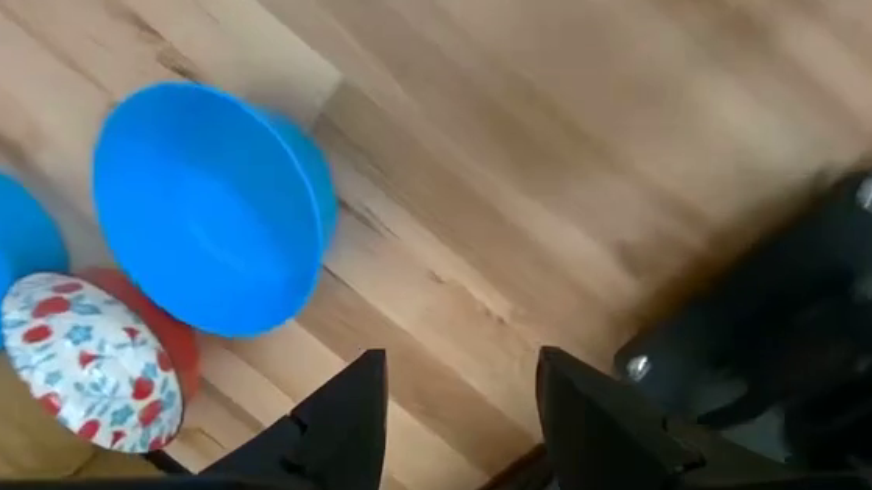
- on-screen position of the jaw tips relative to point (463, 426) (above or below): above
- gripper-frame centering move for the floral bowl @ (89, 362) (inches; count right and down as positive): [-7.2, 3.0]
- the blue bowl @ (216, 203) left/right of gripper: left
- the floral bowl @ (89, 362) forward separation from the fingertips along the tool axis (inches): 5.4
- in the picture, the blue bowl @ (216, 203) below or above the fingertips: above
